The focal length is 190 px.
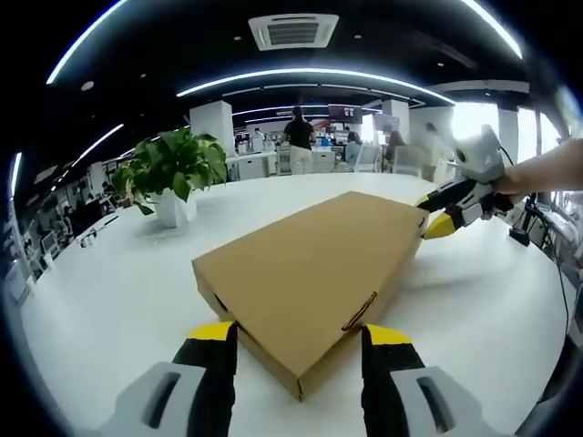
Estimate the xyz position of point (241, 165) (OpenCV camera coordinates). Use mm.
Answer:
(-952, -1171, 2856)

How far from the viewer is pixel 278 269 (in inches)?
5.74

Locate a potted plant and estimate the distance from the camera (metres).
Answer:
(173, 177), 0.373 metres

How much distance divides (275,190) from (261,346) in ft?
2.293

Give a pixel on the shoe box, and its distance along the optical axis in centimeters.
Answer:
[314, 273], 14.1 centimeters

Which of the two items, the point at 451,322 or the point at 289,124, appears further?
the point at 289,124

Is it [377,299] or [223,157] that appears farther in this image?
[223,157]

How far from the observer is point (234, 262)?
15.4 cm

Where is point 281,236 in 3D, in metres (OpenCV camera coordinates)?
(-0.019, -0.001, 0.190)

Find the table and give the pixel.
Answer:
[118,291]

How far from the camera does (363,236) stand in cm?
18.4

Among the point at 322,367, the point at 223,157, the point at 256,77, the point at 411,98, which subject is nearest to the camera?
the point at 322,367

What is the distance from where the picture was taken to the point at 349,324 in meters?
0.100

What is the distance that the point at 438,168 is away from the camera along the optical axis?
2.808 meters

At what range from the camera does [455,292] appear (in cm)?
21.3

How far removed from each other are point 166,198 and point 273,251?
1.524 feet

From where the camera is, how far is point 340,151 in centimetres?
313.9

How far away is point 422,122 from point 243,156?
4996 mm

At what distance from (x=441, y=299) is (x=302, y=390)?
23.6cm

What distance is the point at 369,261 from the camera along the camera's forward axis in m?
0.149
